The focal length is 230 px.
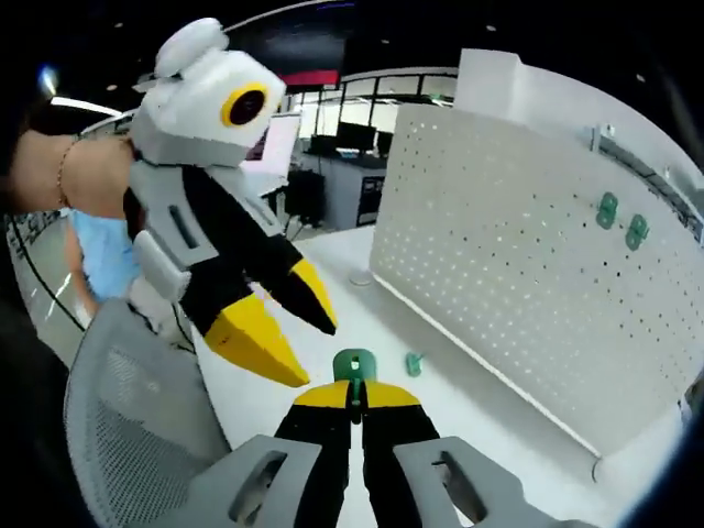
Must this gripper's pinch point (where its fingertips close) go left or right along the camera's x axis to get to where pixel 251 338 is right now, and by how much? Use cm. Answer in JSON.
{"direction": "left", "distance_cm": 5.1}

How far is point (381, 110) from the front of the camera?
3.698 metres

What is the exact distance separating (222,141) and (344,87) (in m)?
5.714

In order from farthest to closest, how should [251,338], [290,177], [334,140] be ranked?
[334,140] → [290,177] → [251,338]

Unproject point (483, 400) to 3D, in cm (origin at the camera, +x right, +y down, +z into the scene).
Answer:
(19.8, 20.0, 28.3)

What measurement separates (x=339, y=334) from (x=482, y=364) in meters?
0.257

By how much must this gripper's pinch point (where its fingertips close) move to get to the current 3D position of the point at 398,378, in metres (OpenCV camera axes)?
(0.051, 0.102, 0.187)

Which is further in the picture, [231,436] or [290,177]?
[290,177]

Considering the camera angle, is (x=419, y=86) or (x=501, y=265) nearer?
(x=501, y=265)

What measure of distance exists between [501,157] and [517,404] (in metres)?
0.380

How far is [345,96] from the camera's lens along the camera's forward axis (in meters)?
4.178

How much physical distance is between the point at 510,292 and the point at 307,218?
261.9 cm

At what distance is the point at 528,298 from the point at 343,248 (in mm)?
468

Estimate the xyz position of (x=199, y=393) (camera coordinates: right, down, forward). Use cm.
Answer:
(-21.6, 16.7, 23.6)

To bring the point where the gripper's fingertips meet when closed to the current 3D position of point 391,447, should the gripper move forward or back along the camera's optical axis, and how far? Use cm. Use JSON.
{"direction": "back", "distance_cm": 7.2}

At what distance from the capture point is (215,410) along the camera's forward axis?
0.737ft

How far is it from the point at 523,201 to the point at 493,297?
0.149 m

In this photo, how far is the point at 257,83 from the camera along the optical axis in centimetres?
7.7

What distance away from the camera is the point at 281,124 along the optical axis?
2.103 ft

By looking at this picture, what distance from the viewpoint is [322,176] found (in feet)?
8.280

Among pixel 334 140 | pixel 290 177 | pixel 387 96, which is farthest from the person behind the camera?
pixel 387 96

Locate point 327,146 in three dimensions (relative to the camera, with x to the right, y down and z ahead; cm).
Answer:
(-37.4, -162.4, 268.8)

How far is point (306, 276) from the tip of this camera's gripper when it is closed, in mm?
67

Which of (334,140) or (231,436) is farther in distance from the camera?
(334,140)

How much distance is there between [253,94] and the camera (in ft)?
0.264

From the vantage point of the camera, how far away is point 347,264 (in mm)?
557

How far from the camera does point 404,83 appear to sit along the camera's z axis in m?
3.078
